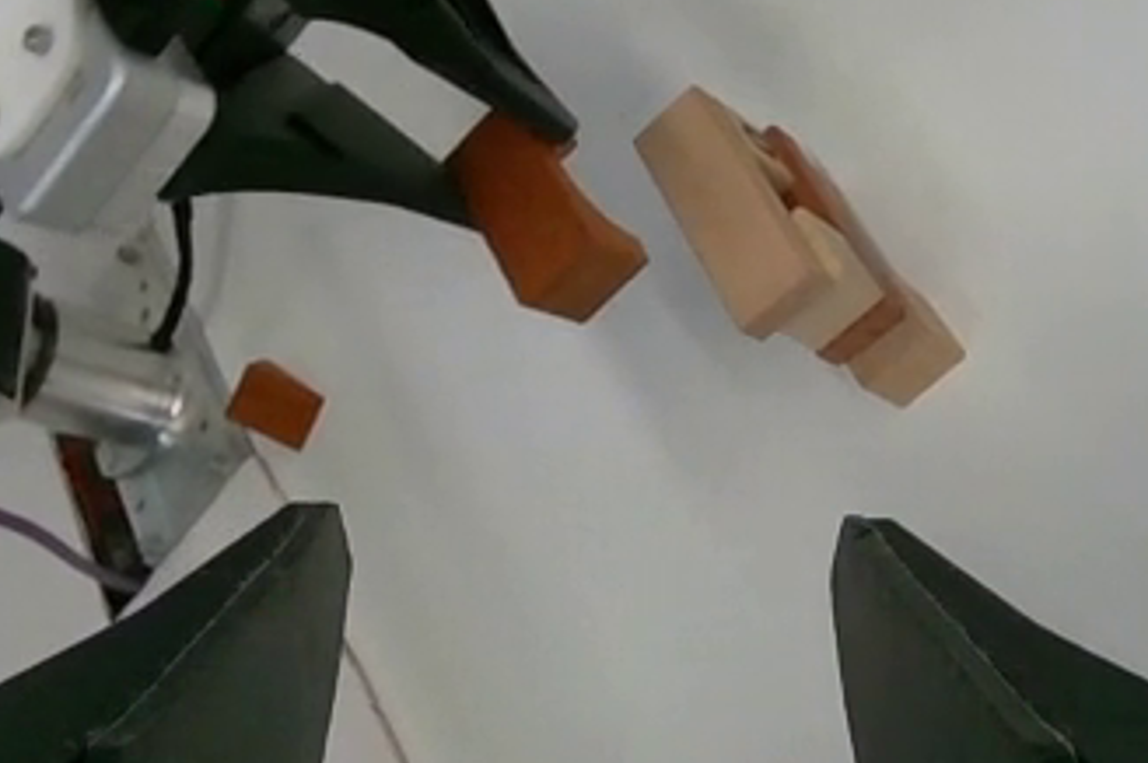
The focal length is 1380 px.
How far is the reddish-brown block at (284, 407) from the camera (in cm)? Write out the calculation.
Real size ≈ 4.1 cm
Opposite edges: (238, 385), (313, 422)
Apparent size = √((313 − 238)² + (422 − 385)²) = 84 px
Depth = focal length × real size ÷ apparent size = 1380 × 4.1 ÷ 84 = 67.4 cm
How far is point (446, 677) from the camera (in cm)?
57.7
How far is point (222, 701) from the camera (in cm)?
10.3
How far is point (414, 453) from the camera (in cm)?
62.7
